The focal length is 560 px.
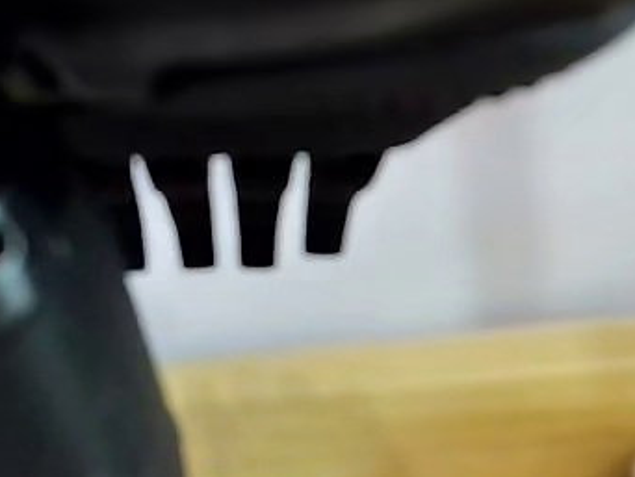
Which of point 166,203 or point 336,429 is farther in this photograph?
point 336,429

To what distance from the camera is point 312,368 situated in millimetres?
256

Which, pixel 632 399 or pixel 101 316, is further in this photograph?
pixel 632 399

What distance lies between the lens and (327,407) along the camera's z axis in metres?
0.257

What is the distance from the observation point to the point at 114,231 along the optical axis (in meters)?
0.075

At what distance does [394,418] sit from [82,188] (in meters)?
0.219

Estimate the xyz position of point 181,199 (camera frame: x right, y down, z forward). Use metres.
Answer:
(-0.024, -0.007, 0.098)

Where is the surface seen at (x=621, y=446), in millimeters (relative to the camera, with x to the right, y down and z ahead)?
(130, 90, 254)

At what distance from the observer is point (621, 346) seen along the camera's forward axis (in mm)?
260

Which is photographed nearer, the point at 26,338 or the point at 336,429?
the point at 26,338

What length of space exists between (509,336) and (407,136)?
211 mm

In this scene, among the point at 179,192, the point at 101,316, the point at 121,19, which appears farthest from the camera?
the point at 179,192

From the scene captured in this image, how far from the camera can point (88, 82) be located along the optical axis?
56 mm

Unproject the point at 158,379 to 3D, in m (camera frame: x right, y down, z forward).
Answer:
(-0.024, 0.022, 0.083)

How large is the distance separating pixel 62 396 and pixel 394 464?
21.9 cm

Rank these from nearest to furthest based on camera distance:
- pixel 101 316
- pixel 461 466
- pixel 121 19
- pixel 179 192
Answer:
pixel 121 19, pixel 101 316, pixel 179 192, pixel 461 466

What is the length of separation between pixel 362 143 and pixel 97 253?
3.6cm

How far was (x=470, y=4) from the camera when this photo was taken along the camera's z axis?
0.176 feet

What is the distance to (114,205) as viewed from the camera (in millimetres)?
74

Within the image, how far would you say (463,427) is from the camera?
25.7 centimetres

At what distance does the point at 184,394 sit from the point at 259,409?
3.6cm

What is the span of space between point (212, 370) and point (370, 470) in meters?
0.086

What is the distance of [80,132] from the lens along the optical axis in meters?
0.062
